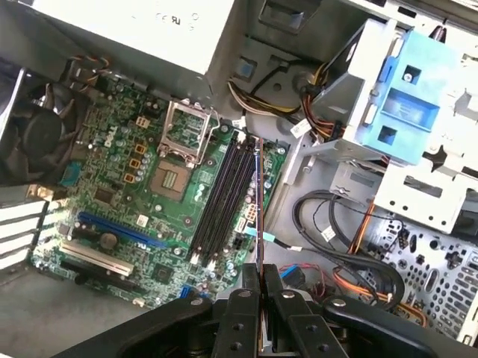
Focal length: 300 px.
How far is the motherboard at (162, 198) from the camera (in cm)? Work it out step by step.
Actual span: about 24.9 cm
Edges: (124, 299), (198, 106)
Apparent span = sqrt((198 - 124)^2 + (299 - 106)^2) = 207 px
Depth = focal length * actual span / apparent span = 300 * 24.9 / 207 = 36.1 cm
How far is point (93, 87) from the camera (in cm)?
32.3
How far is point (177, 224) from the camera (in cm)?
35.6
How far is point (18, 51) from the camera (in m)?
0.221
